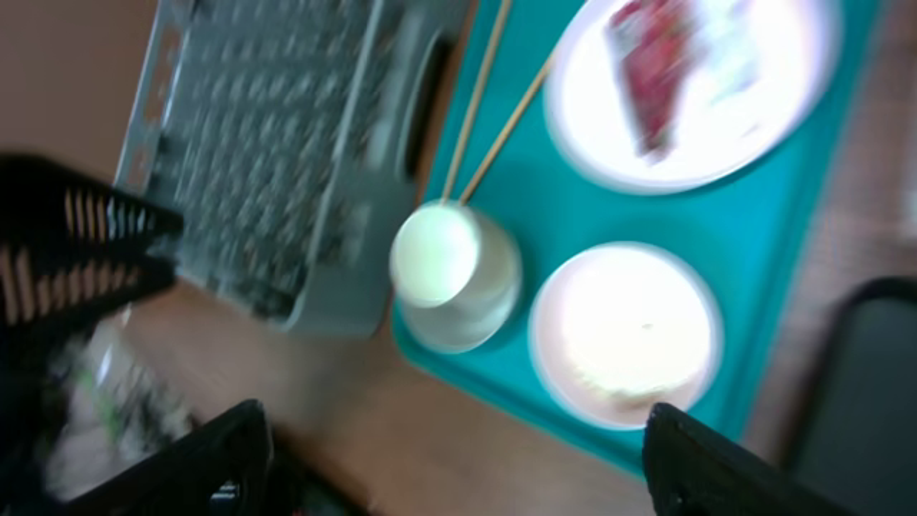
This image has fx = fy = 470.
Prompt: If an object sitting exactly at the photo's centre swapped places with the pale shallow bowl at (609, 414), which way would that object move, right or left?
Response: right

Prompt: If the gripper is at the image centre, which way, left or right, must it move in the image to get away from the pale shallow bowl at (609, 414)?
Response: left

